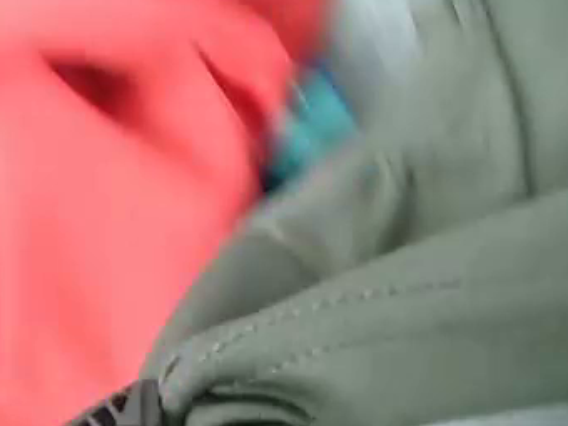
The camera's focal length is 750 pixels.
Q1. The surface at column 149, row 288: less than 0.1 m from camera? Reply YES or NO.
A1. NO

Q2. Determine the distance from the surface at column 109, row 96 to the surface at column 147, row 162. Answer in meters. Roughly is fine.
A2. 0.04

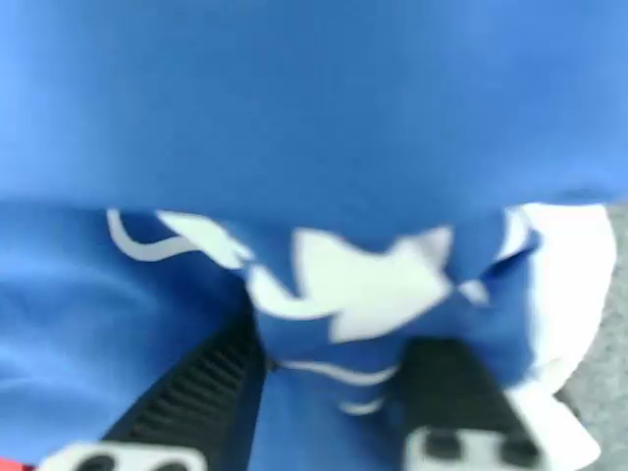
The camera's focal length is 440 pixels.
Q3. The surface at column 591, row 401: less than 0.3 m from camera? Reply YES or NO.
A3. YES

Q4. Determine the distance from the surface at column 591, row 401 to the surface at column 501, row 420. Answer in meters. Roughly is fine.
A4. 0.09

